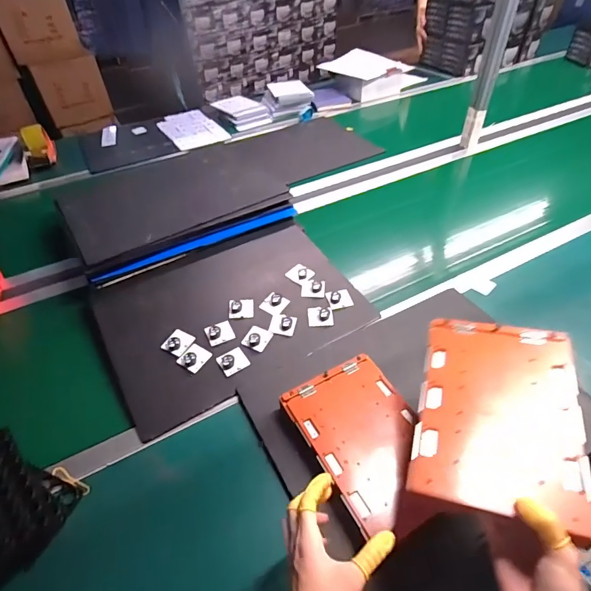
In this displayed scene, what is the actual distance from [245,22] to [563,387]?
2317 millimetres

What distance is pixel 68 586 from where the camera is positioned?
1.678ft

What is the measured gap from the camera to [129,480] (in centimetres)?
60.2

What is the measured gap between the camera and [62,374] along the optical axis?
0.871 metres

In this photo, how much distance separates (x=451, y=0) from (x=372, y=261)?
1.088m

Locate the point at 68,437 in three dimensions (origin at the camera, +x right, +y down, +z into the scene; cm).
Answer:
(-49.2, 30.8, 86.2)

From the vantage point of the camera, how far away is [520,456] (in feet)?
1.373

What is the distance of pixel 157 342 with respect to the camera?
0.739 m

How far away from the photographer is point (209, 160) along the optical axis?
1112 mm

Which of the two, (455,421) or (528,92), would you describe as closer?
(455,421)

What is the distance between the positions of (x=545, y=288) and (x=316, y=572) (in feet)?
2.534

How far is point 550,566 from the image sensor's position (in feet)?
1.145

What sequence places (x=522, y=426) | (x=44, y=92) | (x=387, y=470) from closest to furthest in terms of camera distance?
(x=522, y=426), (x=387, y=470), (x=44, y=92)

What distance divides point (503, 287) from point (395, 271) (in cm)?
63.6

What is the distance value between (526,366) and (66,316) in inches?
33.80

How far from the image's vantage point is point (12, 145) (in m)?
1.231

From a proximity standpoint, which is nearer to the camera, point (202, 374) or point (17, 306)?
point (202, 374)

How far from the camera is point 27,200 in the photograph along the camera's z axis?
4.032 ft

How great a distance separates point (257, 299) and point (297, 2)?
2.059 meters

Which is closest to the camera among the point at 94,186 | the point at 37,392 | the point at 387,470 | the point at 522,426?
the point at 522,426

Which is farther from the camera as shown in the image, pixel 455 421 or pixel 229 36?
pixel 229 36

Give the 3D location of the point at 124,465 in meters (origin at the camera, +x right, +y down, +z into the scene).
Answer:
(-0.261, 0.260, 0.607)

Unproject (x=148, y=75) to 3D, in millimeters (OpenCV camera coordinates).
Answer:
(-895, -1340, 2416)
